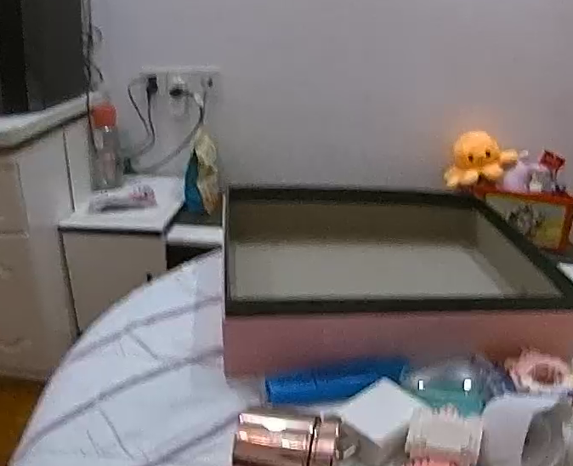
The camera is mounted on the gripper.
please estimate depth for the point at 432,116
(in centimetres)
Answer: 148.3 cm
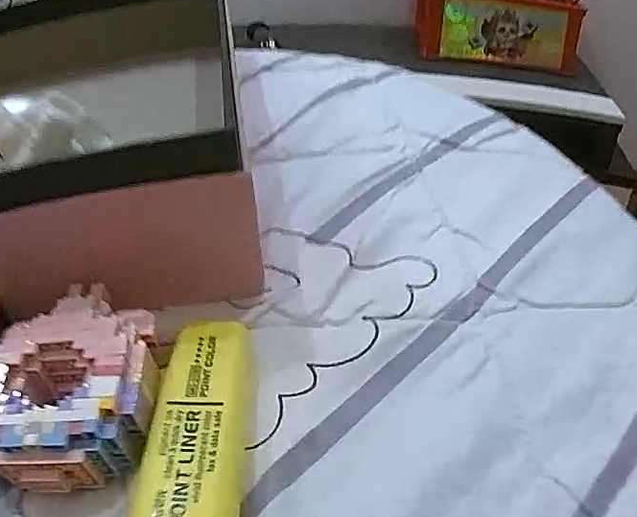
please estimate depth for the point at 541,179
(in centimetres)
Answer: 23.9 cm
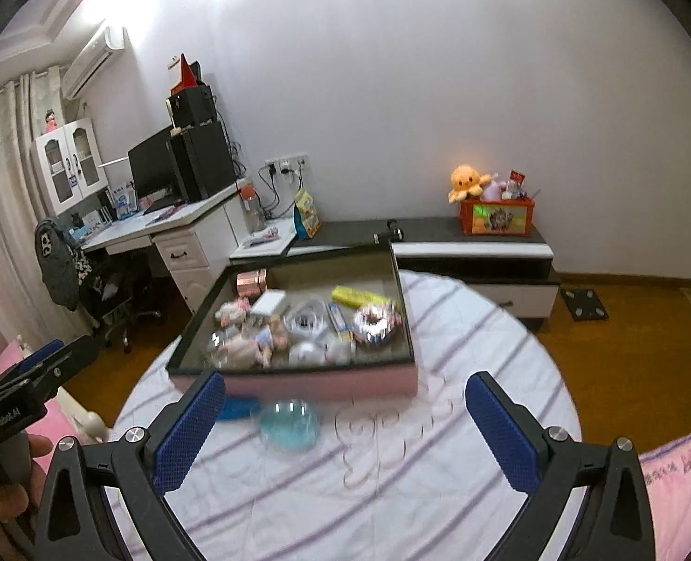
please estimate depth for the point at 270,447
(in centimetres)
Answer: 24.0 cm
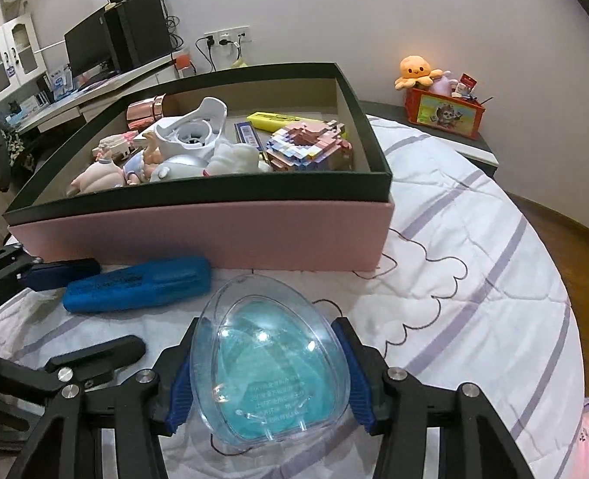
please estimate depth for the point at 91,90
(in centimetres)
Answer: 79.8 cm
